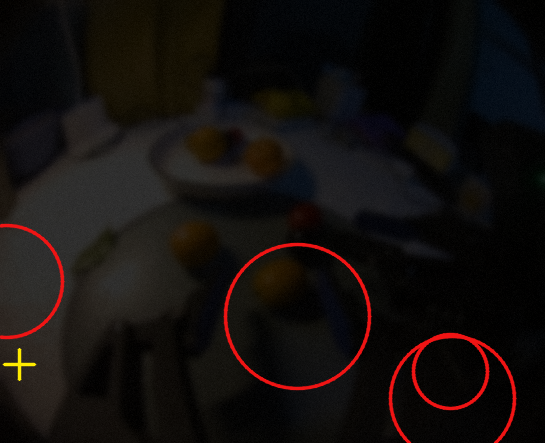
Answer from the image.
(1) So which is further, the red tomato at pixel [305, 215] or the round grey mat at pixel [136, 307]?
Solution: red tomato
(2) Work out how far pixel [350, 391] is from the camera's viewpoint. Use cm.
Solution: 10.2
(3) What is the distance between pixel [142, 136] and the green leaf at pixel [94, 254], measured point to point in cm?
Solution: 24.8
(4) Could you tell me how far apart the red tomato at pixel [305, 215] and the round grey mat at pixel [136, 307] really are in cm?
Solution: 15.5
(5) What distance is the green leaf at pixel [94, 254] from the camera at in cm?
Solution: 13.1
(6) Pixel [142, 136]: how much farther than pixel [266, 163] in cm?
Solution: 6.8
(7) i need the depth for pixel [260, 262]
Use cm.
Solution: 16.8
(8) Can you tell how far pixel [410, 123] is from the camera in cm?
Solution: 74.4
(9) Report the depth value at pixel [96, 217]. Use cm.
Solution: 15.9
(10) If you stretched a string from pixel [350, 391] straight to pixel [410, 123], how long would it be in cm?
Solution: 105.2
